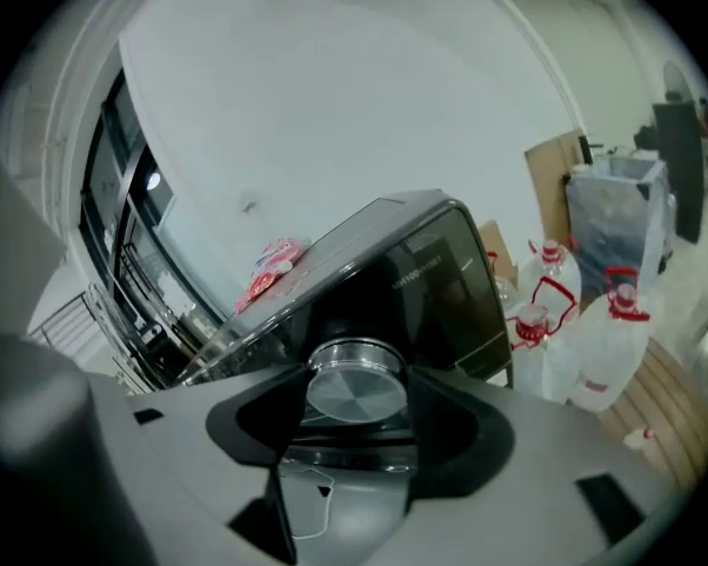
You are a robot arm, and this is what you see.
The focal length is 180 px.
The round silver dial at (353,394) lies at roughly 3.4 inches from the camera.
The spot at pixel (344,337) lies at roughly 3.8 inches from the camera.
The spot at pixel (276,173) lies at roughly 27.7 inches from the camera.
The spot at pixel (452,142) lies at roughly 23.7 inches from the camera.
